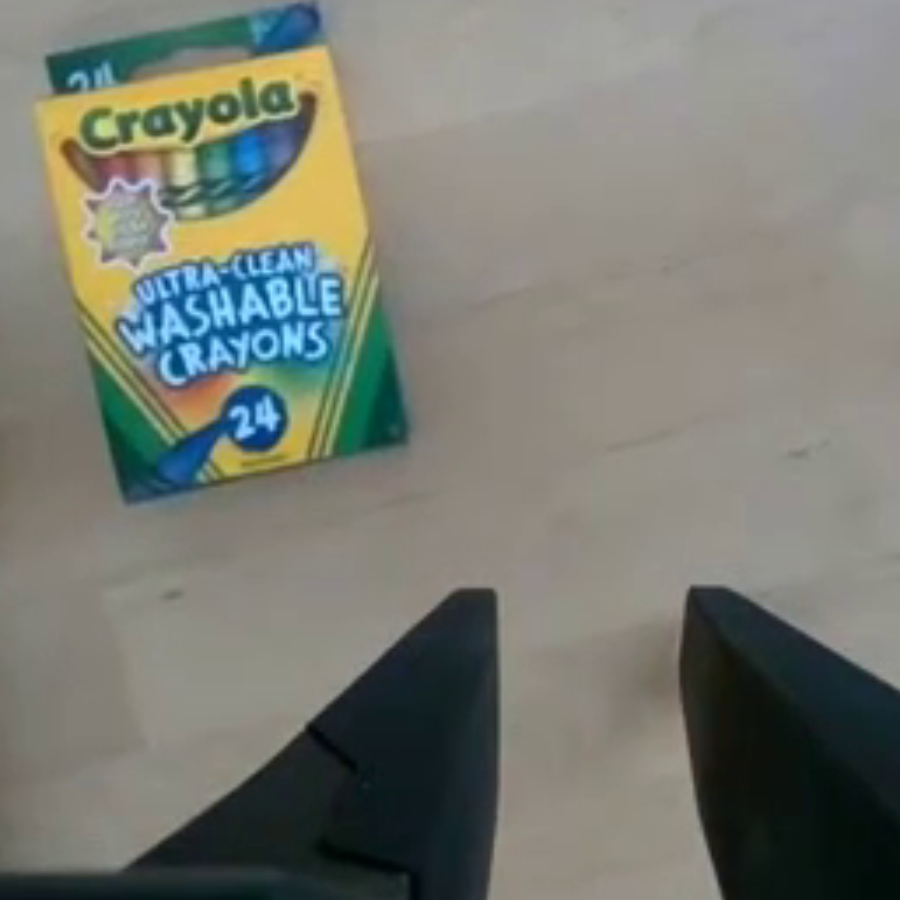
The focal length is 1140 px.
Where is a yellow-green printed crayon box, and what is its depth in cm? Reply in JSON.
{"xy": [215, 243], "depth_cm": 27.5}
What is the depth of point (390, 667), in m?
0.086
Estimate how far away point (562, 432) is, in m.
0.310
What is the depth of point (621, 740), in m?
0.316
